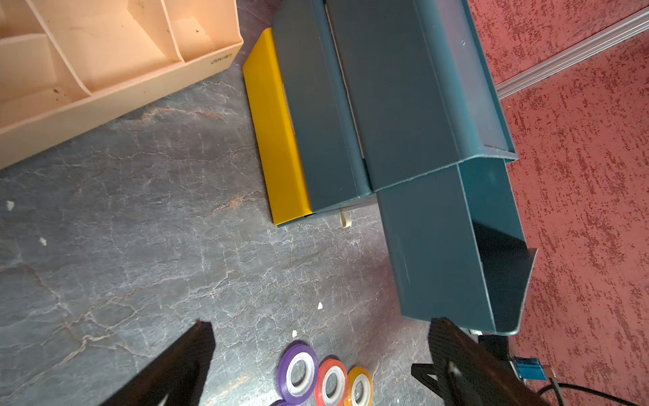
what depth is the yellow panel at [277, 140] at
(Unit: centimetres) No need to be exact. Roughly 25 centimetres.
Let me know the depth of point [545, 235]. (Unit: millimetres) Maybe 625 millimetres.
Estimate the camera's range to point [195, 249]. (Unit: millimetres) Depth: 224 millimetres.
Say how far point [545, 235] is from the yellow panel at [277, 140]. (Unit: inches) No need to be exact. Best guess: 31 inches.
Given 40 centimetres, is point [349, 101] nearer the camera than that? yes
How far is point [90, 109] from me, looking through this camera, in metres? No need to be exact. Somewhere near 0.17 metres.
